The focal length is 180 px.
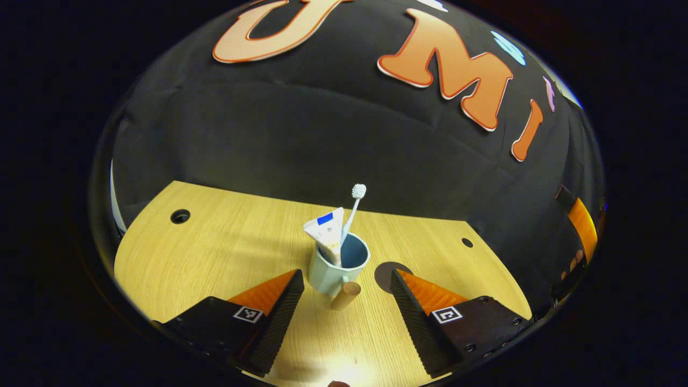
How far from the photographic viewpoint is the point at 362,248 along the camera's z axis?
258 mm

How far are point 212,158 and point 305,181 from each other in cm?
25.4

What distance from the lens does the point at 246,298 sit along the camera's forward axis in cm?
8.3

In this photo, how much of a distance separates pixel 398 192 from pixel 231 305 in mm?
466

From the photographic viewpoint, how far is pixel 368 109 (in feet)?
0.989

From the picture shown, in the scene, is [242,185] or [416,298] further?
[242,185]

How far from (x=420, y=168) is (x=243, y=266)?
494 mm

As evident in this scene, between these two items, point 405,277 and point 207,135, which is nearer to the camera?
point 405,277

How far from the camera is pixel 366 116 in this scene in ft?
1.024

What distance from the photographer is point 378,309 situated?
0.871ft

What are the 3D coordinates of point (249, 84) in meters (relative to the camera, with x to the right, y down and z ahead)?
(-0.186, -0.254, 0.225)

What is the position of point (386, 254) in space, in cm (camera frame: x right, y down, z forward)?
(10.9, 16.4, 41.3)

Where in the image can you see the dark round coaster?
(388, 272)

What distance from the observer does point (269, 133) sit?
0.308m

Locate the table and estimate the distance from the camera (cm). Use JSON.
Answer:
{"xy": [226, 248], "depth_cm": 29.6}

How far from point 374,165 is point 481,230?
740 millimetres

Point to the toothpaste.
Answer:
[328, 232]

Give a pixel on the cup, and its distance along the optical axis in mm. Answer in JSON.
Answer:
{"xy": [338, 265], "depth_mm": 223}

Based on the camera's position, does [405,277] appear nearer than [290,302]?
No

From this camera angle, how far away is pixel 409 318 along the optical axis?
82mm

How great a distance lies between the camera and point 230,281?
0.234 meters
